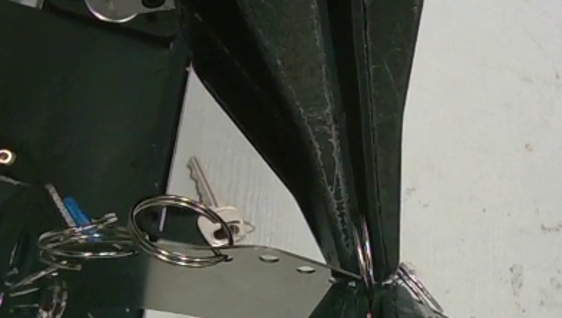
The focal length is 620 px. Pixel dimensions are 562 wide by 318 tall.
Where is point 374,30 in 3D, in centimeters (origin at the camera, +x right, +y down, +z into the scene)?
(1.9, -2.6, 12.8)

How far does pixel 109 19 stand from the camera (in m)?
0.371

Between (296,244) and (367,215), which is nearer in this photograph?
(367,215)

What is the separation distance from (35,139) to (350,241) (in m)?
0.242

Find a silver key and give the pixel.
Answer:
(208, 198)

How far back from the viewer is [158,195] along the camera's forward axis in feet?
1.123

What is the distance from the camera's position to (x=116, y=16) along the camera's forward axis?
0.372m

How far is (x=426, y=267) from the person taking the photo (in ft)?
1.215

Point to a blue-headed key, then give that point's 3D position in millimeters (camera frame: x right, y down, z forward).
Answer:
(75,212), at (-100, 27, 324)

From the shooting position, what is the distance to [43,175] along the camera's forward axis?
330mm

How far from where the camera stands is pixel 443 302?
364 millimetres

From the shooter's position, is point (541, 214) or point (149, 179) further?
point (541, 214)

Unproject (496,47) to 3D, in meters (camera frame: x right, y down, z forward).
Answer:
(0.162, -0.084, 0.459)

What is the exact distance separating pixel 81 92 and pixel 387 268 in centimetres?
25.4

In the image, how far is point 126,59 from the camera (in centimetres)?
36.8

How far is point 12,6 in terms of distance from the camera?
0.360 meters

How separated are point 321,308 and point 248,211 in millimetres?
233

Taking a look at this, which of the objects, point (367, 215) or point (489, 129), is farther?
point (489, 129)
